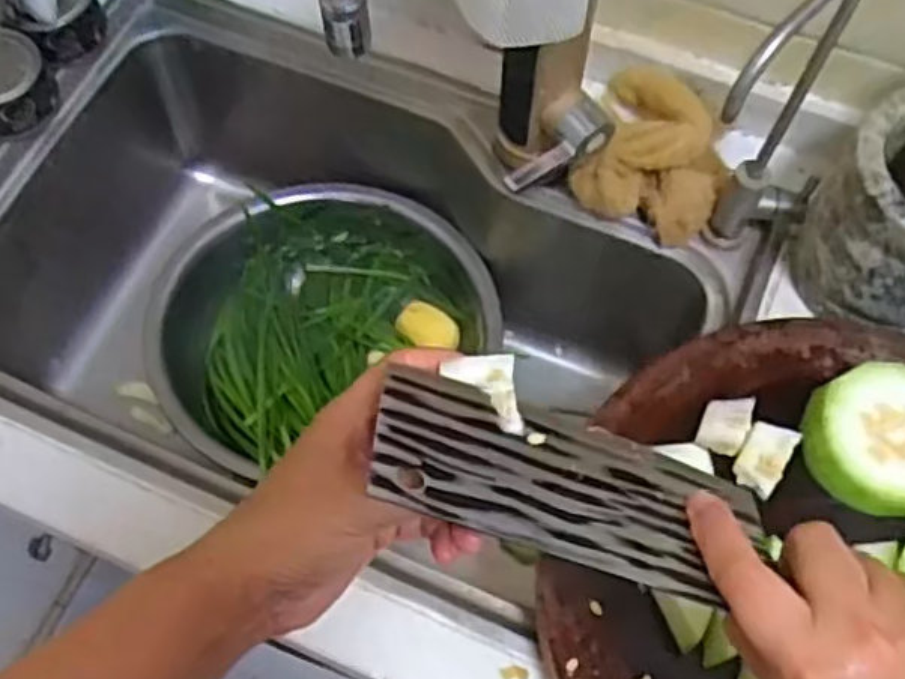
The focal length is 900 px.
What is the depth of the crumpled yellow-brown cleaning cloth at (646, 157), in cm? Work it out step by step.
Edge pixels: (668, 72), (605, 220)
Physical span ≈ 13.0 cm
Span in the image = √((668 - 605)² + (220 - 72)²) = 161 px
Depth = focal length · physical span / span in the image = 900 · 13.0 / 161 = 72.7 cm
